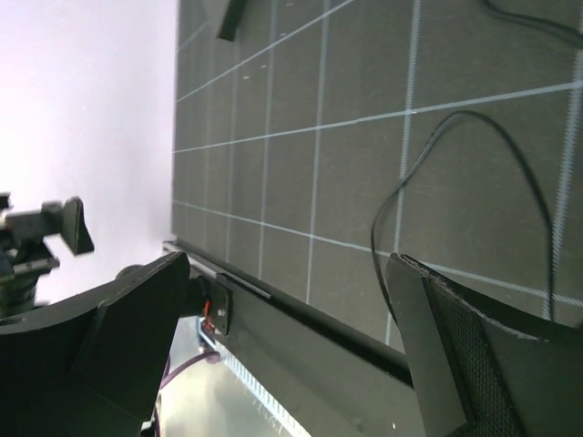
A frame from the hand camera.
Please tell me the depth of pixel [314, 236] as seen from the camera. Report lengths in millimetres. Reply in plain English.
Close to 358 millimeters.
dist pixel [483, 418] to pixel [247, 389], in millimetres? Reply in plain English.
Roughly 457 millimeters.
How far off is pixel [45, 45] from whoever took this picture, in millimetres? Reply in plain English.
Depth: 687 millimeters.
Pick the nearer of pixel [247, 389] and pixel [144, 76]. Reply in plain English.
Pixel [247, 389], I think.
